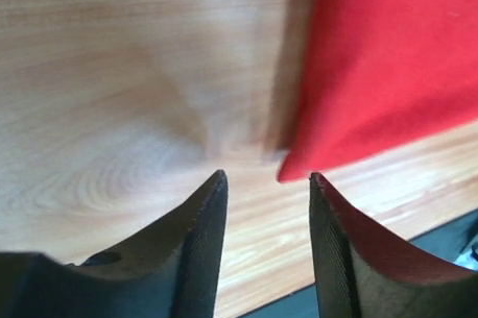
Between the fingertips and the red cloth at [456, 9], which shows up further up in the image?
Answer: the red cloth at [456, 9]
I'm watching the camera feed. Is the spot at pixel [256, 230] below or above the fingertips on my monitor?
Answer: below
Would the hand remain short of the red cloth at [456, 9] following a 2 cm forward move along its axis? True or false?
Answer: true
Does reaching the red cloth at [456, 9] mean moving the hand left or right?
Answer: right
